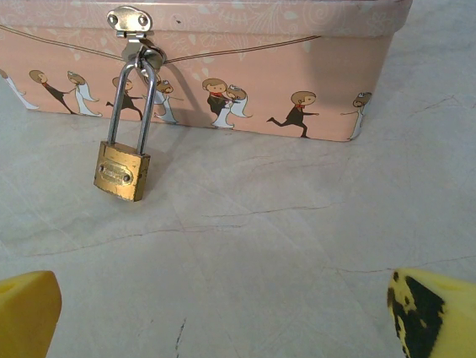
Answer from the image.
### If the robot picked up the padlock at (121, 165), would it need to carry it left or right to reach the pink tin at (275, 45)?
right

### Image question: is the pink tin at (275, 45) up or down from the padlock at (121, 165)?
up

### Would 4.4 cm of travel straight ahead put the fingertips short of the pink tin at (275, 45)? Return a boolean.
true

